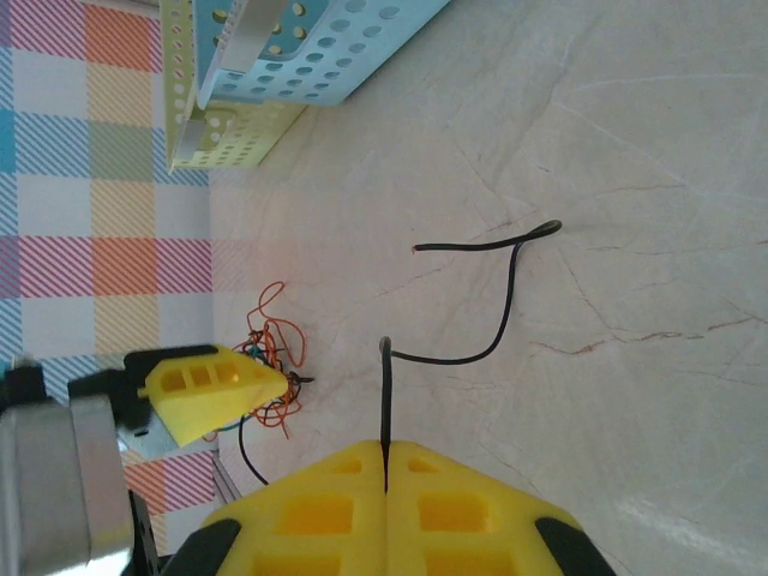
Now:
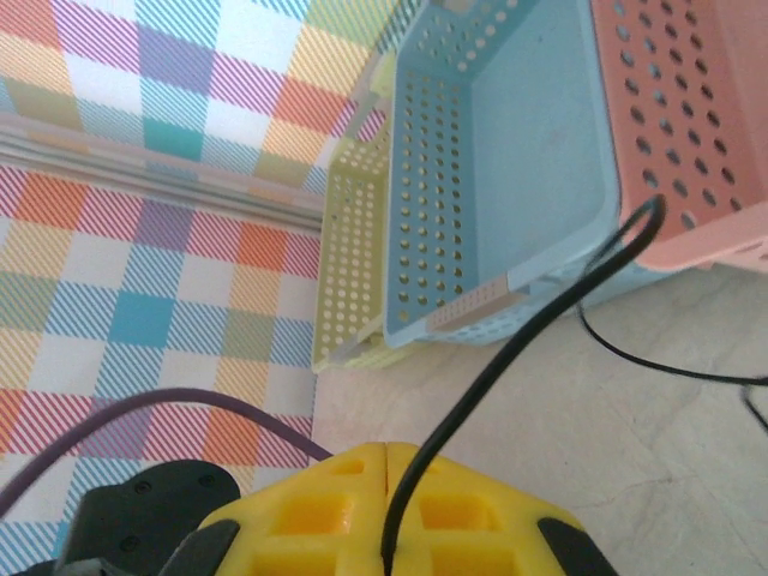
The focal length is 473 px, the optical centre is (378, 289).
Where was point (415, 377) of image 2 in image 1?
[283, 167]
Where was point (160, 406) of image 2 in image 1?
[27, 238]
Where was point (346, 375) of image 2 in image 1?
[229, 183]
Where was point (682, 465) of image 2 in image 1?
[523, 200]
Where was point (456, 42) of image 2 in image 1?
out of view
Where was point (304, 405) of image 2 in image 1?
[200, 226]
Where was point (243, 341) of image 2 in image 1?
[116, 159]
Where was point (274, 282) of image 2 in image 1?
[143, 85]
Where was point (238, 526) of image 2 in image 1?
on the gripper
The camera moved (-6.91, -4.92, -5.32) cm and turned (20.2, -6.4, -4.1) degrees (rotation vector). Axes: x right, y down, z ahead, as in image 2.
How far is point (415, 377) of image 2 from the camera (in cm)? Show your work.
In image 1: (283, 167)
Lens distortion: small
With the camera's turn undone = (283, 167) rotated by (-20.2, 6.4, 4.1) degrees = (342, 333)
Disparity in x = 342 - 415 = -73 px
Pixels from centre = 342 - 378 = -36 px
Depth = (focal length * move right - pixels from centre * move ahead) / disparity = (473 * (-6.91) - (-36) * (-5.32)) / (-73) = (-3268.43 - 191.52) / (-73) = -3459.95 / (-73) = 47.4 cm
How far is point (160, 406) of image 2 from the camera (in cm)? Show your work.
In image 1: (27, 238)
Lens distortion: small
With the camera's turn undone = (27, 238) rotated by (-20.2, 6.4, 4.1) degrees = (97, 383)
Disparity in x = 97 - 160 = -63 px
Pixels from centre = 97 - 378 = -281 px
Depth = (focal length * move right - pixels from centre * move ahead) / disparity = (473 * (-6.91) - (-281) * (-5.32)) / (-63) = (-3268.43 - 1494.92) / (-63) = -4763.35 / (-63) = 75.6 cm
